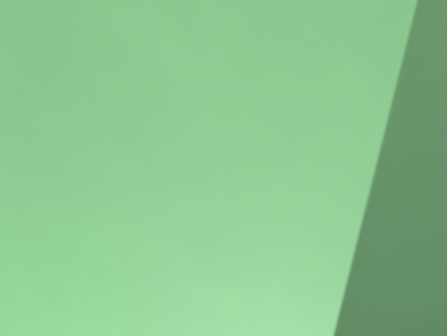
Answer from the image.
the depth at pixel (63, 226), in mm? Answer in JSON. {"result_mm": 290}
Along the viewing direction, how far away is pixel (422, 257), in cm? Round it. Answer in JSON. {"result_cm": 26}
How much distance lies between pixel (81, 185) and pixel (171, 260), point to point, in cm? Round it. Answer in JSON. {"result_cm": 5}
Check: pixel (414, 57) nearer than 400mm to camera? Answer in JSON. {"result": true}
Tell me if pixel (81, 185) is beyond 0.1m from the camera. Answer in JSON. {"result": true}
